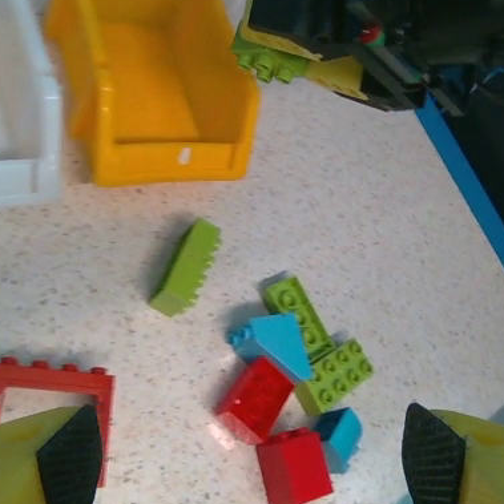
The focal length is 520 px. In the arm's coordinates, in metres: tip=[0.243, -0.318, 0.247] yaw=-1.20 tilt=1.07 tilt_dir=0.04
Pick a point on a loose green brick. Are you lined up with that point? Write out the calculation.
Loose green brick: at (185, 266)
Where the gripper would land if lowered straight down: (22, 494)
Gap right in the image ~ 0.068 m
Gap up in the image ~ 0.138 m
Image right, in the arm's axes = (cos(yaw), sin(yaw)) = (cos(-1.20), sin(-1.20)) = (0.362, -0.932)
Image up, in the arm's axes = (-sin(yaw), cos(yaw)) = (0.932, 0.362)
Move = gap right * image right + gap up * image up = 0.068 * (0.362, -0.932) + 0.138 * (0.932, 0.362) = (0.153, -0.013) m
Goal = tip + move = (0.243, -0.318) + (0.153, -0.013) = (0.396, -0.331) m
Distance to move = sqrt(0.153**2 + (-0.013)**2) = 0.154 m
Lined up (within 0.02 m)? 0.154 >= 0.02, so no
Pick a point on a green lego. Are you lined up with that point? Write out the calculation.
Green lego: at (266, 53)
Where the gripper would land if lowered straight down: (22, 494)
Gap right in the image ~ 0.052 m
Gap up in the image ~ 0.205 m
Image right, in the arm's axes = (cos(yaw), sin(yaw)) = (cos(-1.20), sin(-1.20)) = (0.362, -0.932)
Image up, in the arm's axes = (-sin(yaw), cos(yaw)) = (0.932, 0.362)
Move = gap right * image right + gap up * image up = 0.052 * (0.362, -0.932) + 0.205 * (0.932, 0.362) = (0.210, 0.026) m
Goal = tip + move = (0.243, -0.318) + (0.210, 0.026) = (0.453, -0.292) m
Distance to move = sqrt(0.210**2 + 0.026**2) = 0.212 m
Lined up (within 0.02 m)? 0.212 >= 0.02, so no
